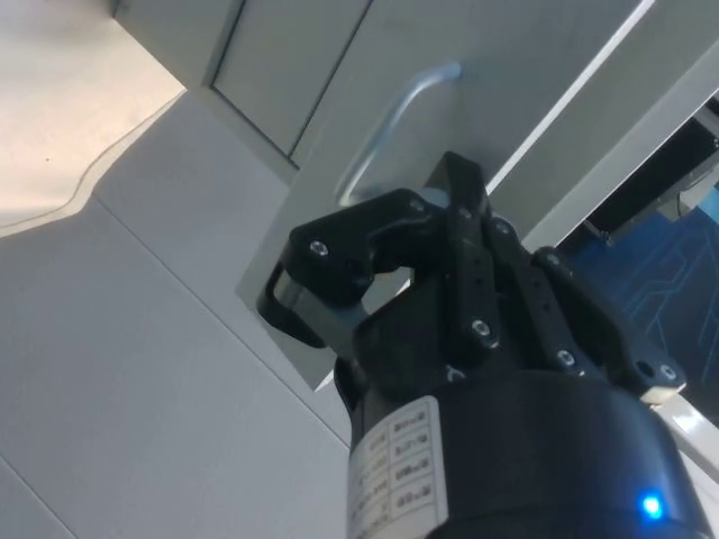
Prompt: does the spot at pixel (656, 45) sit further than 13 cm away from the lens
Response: yes

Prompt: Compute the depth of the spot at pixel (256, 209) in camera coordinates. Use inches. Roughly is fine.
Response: 49

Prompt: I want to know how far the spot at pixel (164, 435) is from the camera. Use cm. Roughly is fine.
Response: 114

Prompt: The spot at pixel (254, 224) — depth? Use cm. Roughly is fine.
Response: 125

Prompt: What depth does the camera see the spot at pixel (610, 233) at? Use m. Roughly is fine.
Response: 2.37

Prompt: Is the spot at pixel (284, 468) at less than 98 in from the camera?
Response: yes

